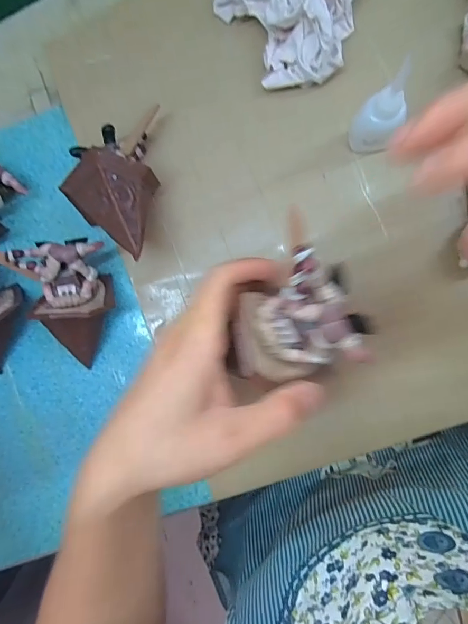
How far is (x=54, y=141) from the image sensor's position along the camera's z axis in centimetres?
34.4

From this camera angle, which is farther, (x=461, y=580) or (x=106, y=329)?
(x=106, y=329)

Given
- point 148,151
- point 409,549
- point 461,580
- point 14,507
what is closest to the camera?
point 461,580

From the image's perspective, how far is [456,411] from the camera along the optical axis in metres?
0.315

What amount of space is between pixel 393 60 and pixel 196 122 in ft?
0.503

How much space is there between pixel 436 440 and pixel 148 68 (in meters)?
0.384

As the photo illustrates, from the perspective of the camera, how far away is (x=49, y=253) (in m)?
0.290

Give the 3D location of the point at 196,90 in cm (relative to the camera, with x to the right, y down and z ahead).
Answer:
(-2.9, -17.4, 32.0)

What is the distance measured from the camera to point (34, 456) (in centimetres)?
35.7

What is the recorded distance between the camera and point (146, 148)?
32.7 cm

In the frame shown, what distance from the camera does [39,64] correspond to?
0.345 meters

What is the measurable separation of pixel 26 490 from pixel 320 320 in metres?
0.321

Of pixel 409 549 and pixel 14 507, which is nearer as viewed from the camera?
pixel 409 549

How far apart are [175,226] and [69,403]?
17.5 cm

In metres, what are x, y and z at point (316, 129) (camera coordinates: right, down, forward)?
(0.062, -0.136, 0.304)

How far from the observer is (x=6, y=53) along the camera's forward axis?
35.1cm

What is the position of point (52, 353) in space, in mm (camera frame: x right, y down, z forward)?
(-157, 36, 350)

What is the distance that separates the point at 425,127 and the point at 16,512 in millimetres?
421

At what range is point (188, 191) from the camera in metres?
0.324

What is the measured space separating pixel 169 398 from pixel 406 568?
0.129 m

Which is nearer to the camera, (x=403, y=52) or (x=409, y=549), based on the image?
(x=409, y=549)

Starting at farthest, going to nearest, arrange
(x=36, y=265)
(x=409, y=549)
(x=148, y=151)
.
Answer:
1. (x=148, y=151)
2. (x=36, y=265)
3. (x=409, y=549)

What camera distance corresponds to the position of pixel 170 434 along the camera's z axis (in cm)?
19.1
